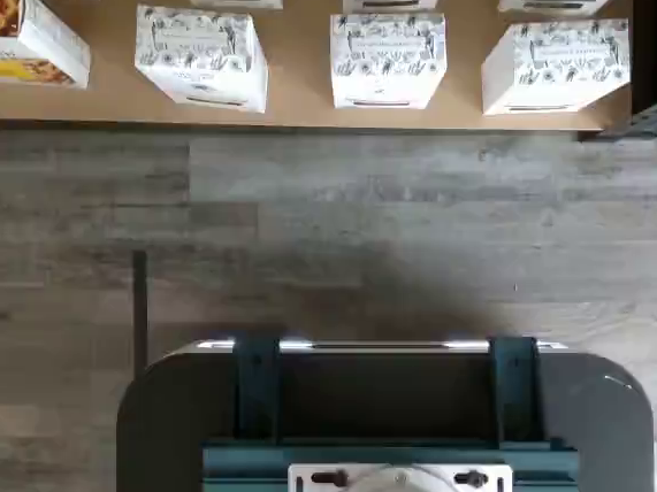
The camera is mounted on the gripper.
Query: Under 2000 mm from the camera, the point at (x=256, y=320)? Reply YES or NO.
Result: YES
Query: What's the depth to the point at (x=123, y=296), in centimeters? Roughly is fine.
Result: 100 cm
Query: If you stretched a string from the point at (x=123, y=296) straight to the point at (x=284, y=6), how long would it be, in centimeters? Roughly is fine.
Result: 46 cm
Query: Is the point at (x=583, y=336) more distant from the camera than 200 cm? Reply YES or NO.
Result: NO
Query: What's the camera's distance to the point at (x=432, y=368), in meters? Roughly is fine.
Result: 0.65 m
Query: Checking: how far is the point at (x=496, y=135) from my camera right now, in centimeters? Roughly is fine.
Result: 98 cm
